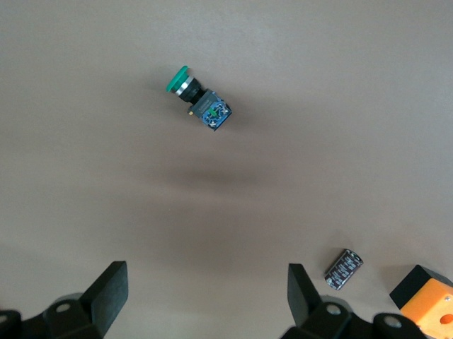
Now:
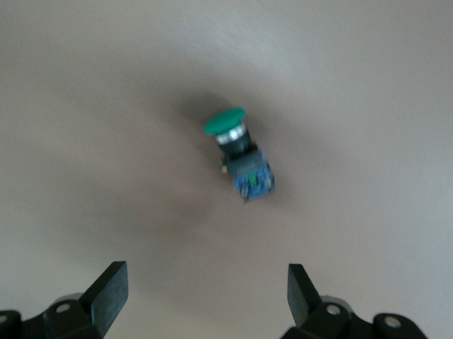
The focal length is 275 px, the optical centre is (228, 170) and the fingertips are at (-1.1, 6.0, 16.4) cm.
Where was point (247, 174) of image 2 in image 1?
[207, 111]
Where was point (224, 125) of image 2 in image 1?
[175, 81]
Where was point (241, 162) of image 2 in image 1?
[199, 104]
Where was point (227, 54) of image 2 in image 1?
[162, 33]
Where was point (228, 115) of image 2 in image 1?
[178, 73]
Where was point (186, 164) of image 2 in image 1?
[166, 123]
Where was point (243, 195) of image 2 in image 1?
[212, 125]
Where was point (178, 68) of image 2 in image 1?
[133, 57]
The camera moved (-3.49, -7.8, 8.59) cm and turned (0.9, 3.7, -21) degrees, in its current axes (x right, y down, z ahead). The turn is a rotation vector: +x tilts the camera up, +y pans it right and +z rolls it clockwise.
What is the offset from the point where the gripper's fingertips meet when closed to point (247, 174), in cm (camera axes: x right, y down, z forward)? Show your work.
In image 1: (207, 111)
Lens distortion: small
Without the rotation = (207, 111) rotated by (-0.9, -3.7, 21) degrees = (211, 108)
Parallax in y = 108 - 174 = -66 px
Pixels from centre = 108 - 170 = -62 px
Depth = (focal length * move down - pixels from centre * move ahead) / parallax = (275 * (-7.8) - (-62) * 8.59) / (-66) = (-2145 - (-532.58)) / (-66) = -1612.42 / (-66) = 24.4 cm
Right of the camera = (x - centre x) * depth / focal length = (247 - 228) * 24.4 / 275 = 1.7 cm
Down from the camera = (y - centre y) * depth / focal length = (174 - 170) * 24.4 / 275 = 0.4 cm
From the fingertips = (right, down, depth) - fingertips = (1.7, 0.4, 24.4) - (-1.1, 6.0, 16.4) = (2.8, -5.6, 8.0) cm
Is that point where the fingertips would close? no
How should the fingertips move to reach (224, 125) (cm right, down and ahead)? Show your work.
In image 1: (175, 81)
Lens distortion: small
Without the rotation = (175, 81) rotated by (-0.9, -3.7, 21) degrees = (192, 68)
Parallax in y = 68 - 125 = -57 px
Pixels from centre = 68 - 170 = -102 px
Depth = (focal length * move down - pixels from centre * move ahead) / parallax = (275 * (-7.8) - (-102) * 8.59) / (-57) = (-2145 - (-876.18)) / (-57) = -1268.82 / (-57) = 22.3 cm
Right of the camera = (x - centre x) * depth / focal length = (224 - 228) * 22.3 / 275 = -0.3 cm
Down from the camera = (y - centre y) * depth / focal length = (125 - 170) * 22.3 / 275 = -3.6 cm
From the fingertips = (right, down, depth) - fingertips = (-0.3, -3.6, 22.3) - (-1.1, 6.0, 16.4) = (0.8, -9.6, 5.9) cm
Is that point where the fingertips would close? no
